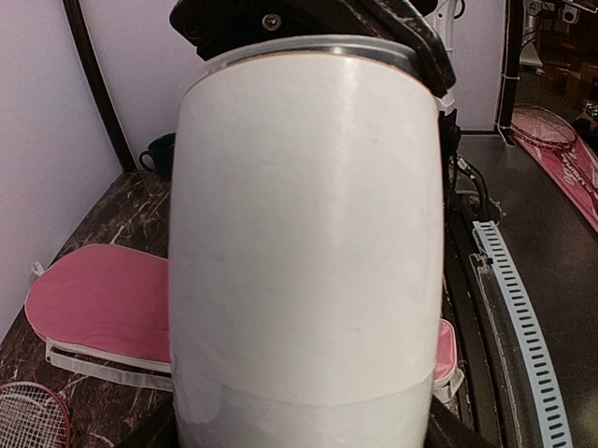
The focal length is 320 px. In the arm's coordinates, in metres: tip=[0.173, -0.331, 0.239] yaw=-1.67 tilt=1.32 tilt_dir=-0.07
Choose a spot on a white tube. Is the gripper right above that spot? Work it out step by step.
White tube: at (306, 231)
Going straight down, the gripper lands at: (298, 395)
Gap right in the picture ≈ 0.009 m
Gap up in the picture ≈ -0.005 m (measured in the arm's xy plane; from this camera angle, the point appears above the landing spot)
Picture right, in the arm's axes = (cos(yaw), sin(yaw)) = (cos(-1.67), sin(-1.67)) = (-0.099, -0.995)
Picture up, in the arm's axes = (-sin(yaw), cos(yaw)) = (0.995, -0.099)
Move = gap right × picture right + gap up × picture up = 0.009 × (-0.099, -0.995) + (-0.005) × (0.995, -0.099) = (-0.006, -0.008) m
Goal = tip + move = (0.173, -0.331) + (-0.006, -0.008) = (0.167, -0.339) m
Distance to move = √((-0.006)² + (-0.008)²) = 0.010 m
Lined up (within 0.02 m)? 0.010 < 0.02, so yes
